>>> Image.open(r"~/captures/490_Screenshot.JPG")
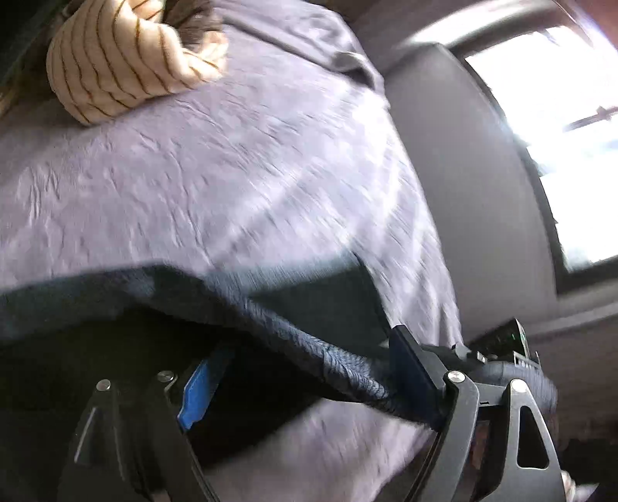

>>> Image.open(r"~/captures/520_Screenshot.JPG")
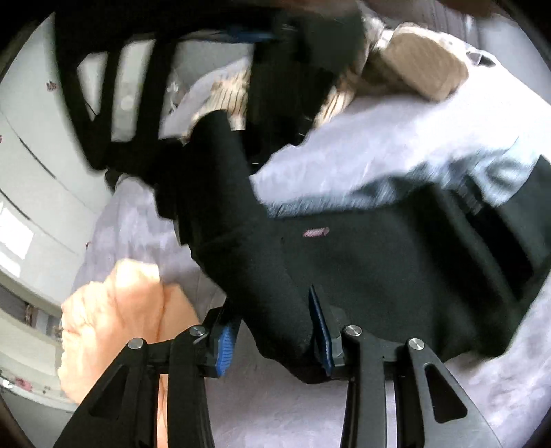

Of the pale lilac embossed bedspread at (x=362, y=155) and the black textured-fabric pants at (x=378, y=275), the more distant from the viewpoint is the pale lilac embossed bedspread.
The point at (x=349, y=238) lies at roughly 18.4 centimeters from the camera.
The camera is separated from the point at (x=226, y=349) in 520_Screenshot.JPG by 7.6 centimeters.
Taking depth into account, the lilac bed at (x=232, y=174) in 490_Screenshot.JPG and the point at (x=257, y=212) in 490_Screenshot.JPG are 4.3 centimeters apart.
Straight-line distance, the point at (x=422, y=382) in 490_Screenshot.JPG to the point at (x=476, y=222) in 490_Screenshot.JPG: 108.6 centimeters.
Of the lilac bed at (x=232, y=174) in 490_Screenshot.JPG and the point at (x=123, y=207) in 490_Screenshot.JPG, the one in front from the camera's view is the point at (x=123, y=207) in 490_Screenshot.JPG.
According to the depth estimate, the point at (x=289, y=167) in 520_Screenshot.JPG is 30.2 centimeters from the camera.
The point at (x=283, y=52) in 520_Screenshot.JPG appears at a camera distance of 5.5 centimeters.
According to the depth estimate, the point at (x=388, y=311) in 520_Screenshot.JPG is 13.7 centimeters from the camera.
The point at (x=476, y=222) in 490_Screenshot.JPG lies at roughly 87.1 centimeters from the camera.
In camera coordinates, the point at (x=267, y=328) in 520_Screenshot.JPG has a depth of 7.6 centimeters.
